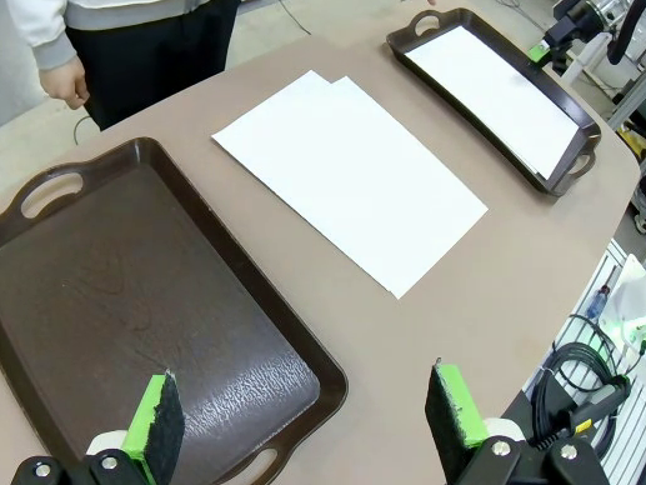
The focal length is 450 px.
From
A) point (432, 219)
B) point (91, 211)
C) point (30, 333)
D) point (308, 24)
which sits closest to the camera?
point (30, 333)

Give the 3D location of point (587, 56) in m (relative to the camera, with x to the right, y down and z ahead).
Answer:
(1.245, -0.855, 1.729)

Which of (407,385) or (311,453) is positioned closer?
(311,453)

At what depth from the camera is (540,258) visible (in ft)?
2.006

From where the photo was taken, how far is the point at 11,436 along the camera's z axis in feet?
1.154

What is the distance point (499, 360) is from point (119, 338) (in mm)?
444

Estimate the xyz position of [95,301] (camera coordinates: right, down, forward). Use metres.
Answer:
(-0.240, 0.063, 0.434)

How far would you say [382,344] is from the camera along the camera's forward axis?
49.9cm

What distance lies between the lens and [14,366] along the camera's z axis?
1.228 ft

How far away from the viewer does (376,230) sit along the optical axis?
0.562 m

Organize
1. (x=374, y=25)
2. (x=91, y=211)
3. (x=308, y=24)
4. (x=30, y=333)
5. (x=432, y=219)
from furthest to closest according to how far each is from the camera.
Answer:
(x=308, y=24), (x=374, y=25), (x=432, y=219), (x=91, y=211), (x=30, y=333)

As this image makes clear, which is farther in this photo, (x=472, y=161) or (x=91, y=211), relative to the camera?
(x=472, y=161)

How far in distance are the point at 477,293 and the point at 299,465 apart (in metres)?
0.308

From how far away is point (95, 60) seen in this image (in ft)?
2.111

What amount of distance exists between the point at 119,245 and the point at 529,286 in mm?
531

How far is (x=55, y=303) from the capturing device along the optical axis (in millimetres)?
421

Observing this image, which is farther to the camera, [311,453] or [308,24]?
[308,24]

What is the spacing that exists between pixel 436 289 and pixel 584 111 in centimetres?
52.8

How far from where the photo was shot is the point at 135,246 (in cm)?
47.2

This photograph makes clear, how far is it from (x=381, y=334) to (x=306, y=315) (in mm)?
89

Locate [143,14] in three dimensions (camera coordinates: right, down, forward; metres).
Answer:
(-0.270, -0.351, 0.592)

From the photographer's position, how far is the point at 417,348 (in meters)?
0.507

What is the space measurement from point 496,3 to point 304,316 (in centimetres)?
307.8
